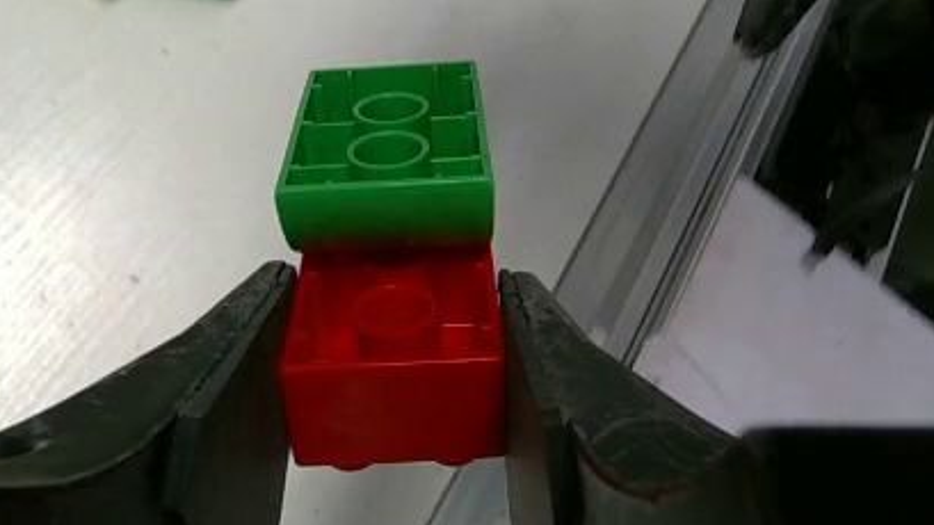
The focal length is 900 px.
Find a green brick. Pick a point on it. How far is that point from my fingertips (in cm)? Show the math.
Where the fingertips would meet: at (400, 289), depth ≈ 14.9 cm
Green brick: at (387, 163), depth ≈ 14.9 cm
Ahead = object depth − fingertip depth = 14.9 − 14.9 = 0.0 cm
Right of the fingertips ≈ -0.2 cm
Down from the fingertips ≈ -2.1 cm
Total distance = √(ahead² + right² + down²) = √(0.0² + (-0.2)² + (-2.1)²) = 2.1 cm
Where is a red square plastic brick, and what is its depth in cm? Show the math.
Position in the image: (396, 350)
Edge pixels: (388, 251), (396, 461)
Size in pixels = √((396 − 388)² + (461 − 251)²) = 210 px
Actual size ≈ 3.2 cm
Depth = focal length × actual size / size in pixels = 900 × 3.2 / 210 = 13.7 cm
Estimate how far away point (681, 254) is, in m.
0.394
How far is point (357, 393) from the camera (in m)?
0.129
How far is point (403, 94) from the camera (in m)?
0.163
